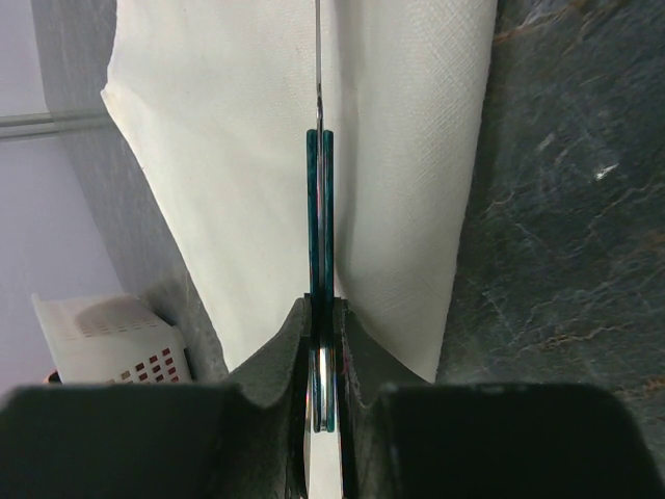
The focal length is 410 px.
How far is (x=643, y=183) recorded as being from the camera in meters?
0.080

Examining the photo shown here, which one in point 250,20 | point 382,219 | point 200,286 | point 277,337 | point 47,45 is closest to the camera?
point 277,337

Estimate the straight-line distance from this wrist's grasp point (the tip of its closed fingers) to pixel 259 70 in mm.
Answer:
100

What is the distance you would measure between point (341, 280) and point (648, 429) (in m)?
0.104

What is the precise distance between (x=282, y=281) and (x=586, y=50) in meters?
0.157

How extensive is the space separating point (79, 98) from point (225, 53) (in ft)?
1.212

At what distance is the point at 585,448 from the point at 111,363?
15.55 inches

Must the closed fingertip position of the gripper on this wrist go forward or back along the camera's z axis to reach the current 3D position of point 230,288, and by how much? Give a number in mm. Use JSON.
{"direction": "forward", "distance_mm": 118}

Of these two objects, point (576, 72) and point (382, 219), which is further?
point (382, 219)

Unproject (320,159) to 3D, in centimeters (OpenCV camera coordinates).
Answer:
(-0.3, -2.9, 12.9)

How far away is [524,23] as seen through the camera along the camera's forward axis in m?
0.088

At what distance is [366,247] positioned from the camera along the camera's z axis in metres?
0.146

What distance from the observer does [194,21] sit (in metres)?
0.195

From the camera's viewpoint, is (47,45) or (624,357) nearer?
(624,357)

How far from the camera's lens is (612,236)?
0.087 m

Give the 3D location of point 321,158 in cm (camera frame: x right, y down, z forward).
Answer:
(-0.3, -2.9, 12.9)

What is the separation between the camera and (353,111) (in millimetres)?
131

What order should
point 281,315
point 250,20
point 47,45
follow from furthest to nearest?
point 47,45
point 281,315
point 250,20

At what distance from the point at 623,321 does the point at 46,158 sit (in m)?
0.841

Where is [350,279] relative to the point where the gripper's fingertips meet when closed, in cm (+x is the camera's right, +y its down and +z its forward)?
(1.0, -1.0, 1.0)

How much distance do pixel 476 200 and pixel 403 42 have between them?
0.047 metres

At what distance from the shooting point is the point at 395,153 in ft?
0.401

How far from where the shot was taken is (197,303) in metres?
0.339

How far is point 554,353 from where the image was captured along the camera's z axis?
10.6cm

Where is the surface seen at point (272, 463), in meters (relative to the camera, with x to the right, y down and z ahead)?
(-0.007, 0.027, 0.052)

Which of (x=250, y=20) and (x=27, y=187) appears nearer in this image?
(x=250, y=20)

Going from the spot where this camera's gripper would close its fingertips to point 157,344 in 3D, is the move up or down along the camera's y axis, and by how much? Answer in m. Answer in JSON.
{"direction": "down", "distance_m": 0.070}
